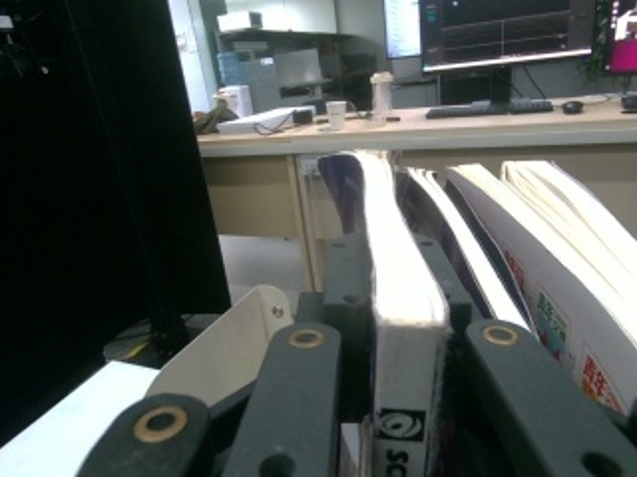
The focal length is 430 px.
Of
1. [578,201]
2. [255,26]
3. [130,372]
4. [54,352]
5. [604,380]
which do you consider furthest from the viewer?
[255,26]

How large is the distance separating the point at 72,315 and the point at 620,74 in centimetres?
199.9

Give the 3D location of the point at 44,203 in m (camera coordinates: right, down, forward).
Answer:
(-0.775, -0.099, 1.262)

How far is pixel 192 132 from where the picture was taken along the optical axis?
1325 mm

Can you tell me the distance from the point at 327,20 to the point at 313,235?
3.53 metres

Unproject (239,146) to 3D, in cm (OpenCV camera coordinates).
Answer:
(-29.4, -34.9, 165.3)

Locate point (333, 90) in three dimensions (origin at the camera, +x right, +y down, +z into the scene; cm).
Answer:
(16.9, -161.3, 471.0)

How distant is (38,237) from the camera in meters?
1.26

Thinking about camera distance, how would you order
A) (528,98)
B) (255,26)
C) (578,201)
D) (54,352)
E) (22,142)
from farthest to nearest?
1. (255,26)
2. (528,98)
3. (54,352)
4. (22,142)
5. (578,201)

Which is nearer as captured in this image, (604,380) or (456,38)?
(604,380)

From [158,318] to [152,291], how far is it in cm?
11.2

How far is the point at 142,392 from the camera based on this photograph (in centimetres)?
49.3

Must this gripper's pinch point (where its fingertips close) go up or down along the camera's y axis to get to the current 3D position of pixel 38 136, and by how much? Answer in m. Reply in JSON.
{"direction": "up", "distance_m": 0.291}

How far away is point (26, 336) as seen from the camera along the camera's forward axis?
1250 millimetres

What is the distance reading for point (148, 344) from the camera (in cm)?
160.0

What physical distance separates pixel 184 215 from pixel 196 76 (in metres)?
3.22

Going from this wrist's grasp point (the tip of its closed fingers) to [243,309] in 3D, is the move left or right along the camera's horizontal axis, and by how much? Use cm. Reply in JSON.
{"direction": "left", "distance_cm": 6.8}

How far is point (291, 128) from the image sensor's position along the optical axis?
5.717 ft

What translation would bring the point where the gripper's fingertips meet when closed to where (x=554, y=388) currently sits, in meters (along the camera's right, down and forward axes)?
(0.018, 0.014, -0.055)

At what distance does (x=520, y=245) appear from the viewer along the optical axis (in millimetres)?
143

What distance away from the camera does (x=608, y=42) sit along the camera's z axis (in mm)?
1435

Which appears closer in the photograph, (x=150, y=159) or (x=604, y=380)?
(x=604, y=380)

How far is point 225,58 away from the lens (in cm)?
449.8

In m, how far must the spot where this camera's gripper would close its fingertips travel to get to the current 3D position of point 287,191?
1.58

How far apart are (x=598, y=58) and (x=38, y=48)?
1796mm

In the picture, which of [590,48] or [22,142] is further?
[590,48]

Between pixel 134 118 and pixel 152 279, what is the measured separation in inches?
20.69
